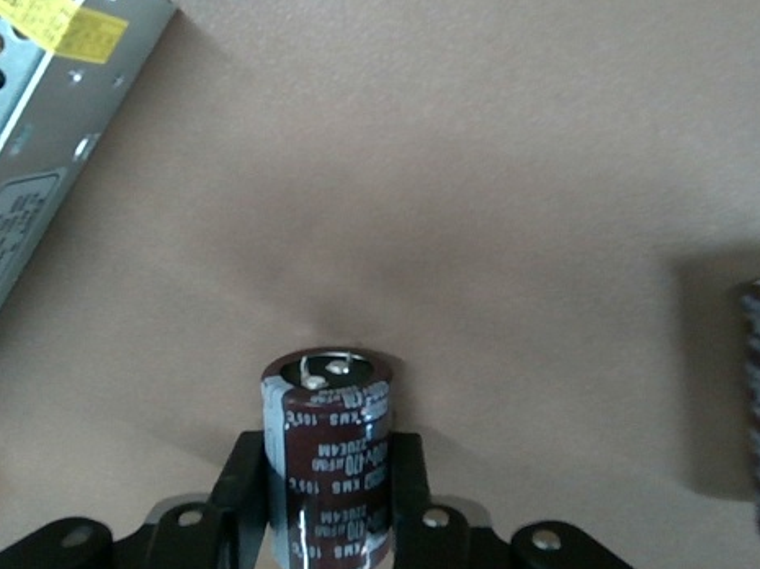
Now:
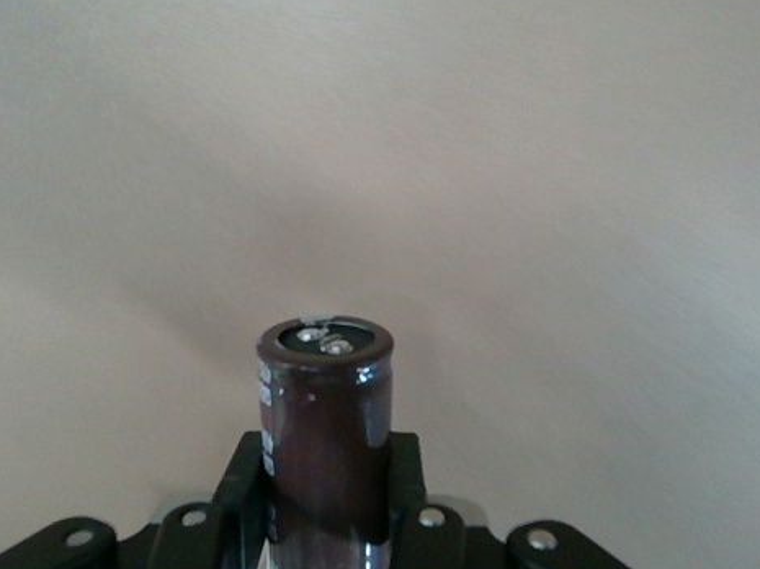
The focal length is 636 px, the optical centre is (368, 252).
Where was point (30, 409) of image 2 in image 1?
hidden
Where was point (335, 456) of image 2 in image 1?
moved
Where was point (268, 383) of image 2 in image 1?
moved
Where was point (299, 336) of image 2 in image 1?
moved
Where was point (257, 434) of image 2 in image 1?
on the gripper
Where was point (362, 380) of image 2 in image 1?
moved
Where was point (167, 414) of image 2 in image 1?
[735, 535]
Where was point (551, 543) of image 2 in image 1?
on the gripper
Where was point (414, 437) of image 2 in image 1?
on the gripper
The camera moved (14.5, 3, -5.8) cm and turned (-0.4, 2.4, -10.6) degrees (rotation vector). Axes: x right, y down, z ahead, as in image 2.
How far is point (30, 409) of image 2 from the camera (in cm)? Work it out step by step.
In image 1: hidden, so can't triangulate
Depth by eye: about 22.9 cm
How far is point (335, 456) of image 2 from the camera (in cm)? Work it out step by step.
In image 1: it moved, so can't triangulate
Depth by eye: about 13.3 cm
